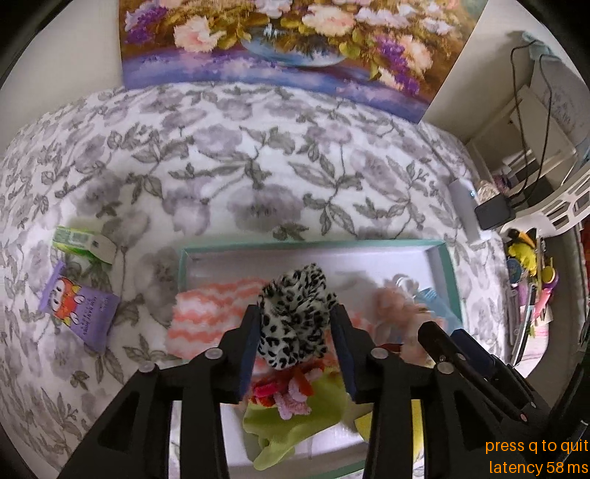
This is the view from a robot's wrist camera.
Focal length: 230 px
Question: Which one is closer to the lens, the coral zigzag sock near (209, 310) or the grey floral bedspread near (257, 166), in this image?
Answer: the coral zigzag sock

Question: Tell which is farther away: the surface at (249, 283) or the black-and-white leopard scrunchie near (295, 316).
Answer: the surface at (249, 283)

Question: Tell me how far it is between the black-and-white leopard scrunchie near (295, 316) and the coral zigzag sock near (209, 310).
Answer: 7.0 centimeters

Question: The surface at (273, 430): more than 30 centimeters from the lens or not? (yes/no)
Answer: no

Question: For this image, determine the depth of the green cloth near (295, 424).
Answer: 13.0 centimeters

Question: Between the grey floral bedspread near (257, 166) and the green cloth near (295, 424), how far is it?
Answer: 25.6 centimeters

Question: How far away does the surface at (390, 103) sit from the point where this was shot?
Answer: 33.1 centimeters

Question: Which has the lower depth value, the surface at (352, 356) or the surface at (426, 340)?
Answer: the surface at (352, 356)

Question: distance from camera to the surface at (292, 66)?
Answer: 27.7 centimeters

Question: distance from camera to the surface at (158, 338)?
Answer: 16.8 centimeters

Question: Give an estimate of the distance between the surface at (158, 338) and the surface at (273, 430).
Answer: 12.7 centimeters

